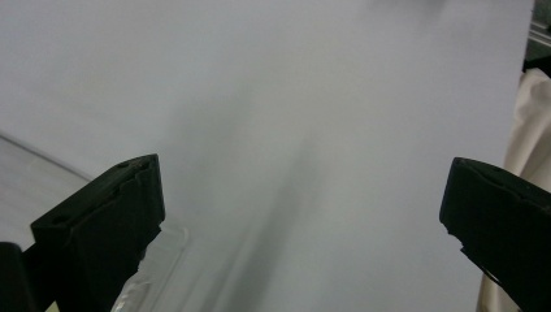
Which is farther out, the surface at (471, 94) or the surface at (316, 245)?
the surface at (471, 94)

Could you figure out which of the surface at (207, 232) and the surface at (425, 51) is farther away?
the surface at (425, 51)

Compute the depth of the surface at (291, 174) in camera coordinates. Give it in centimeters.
23 centimeters

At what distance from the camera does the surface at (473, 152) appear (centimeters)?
24 centimeters

